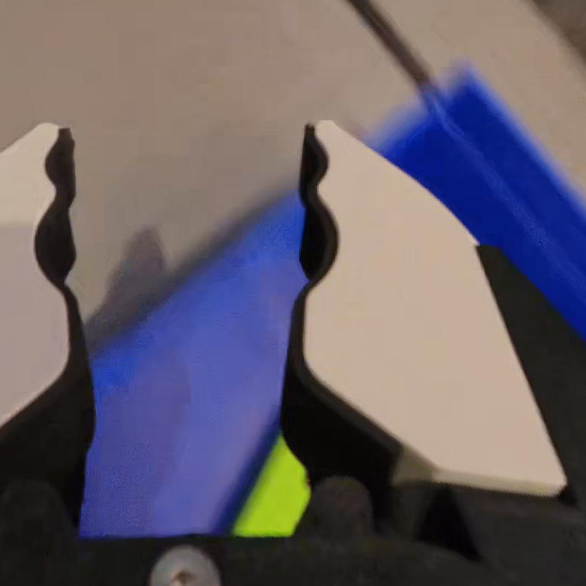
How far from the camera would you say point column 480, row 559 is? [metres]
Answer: I'd estimate 0.066 m.
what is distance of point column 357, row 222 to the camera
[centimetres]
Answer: Roughly 10.1 cm from the viewpoint.
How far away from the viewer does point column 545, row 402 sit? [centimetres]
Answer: It's roughly 8.0 cm from the lens.
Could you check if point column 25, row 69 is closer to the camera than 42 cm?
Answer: Yes.
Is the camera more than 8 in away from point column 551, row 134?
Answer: Yes.
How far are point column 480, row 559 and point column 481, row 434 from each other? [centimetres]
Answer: roughly 1.4 cm
